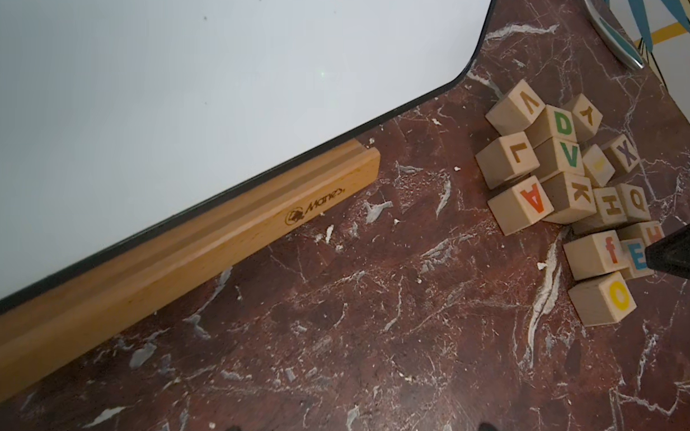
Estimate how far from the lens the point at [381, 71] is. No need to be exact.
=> About 0.20 meters
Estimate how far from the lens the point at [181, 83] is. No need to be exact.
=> About 0.13 meters
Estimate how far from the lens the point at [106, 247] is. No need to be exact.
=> About 0.15 meters
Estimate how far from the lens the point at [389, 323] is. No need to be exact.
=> About 0.24 meters
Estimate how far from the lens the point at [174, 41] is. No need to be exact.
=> About 0.12 meters
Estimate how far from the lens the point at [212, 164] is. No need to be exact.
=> About 0.16 meters
